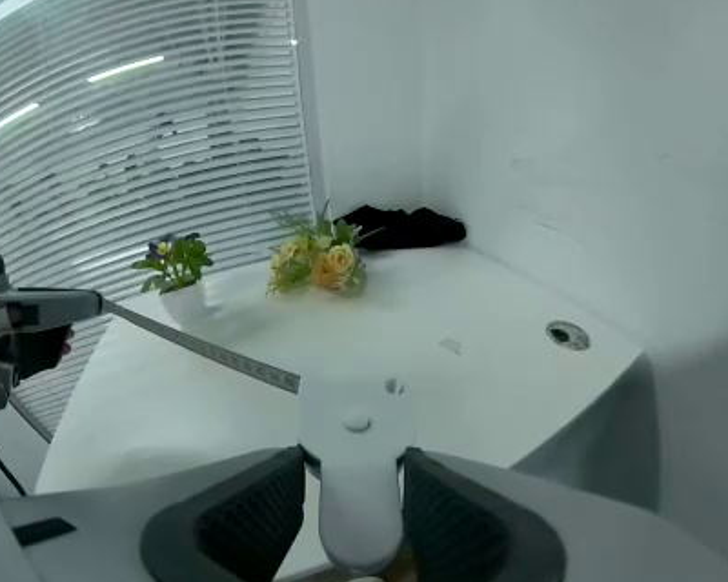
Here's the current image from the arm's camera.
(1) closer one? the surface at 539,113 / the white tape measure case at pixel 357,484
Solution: white tape measure case at pixel 357,484
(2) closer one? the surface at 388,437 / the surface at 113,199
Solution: surface at 388,437
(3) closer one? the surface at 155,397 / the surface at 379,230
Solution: surface at 155,397
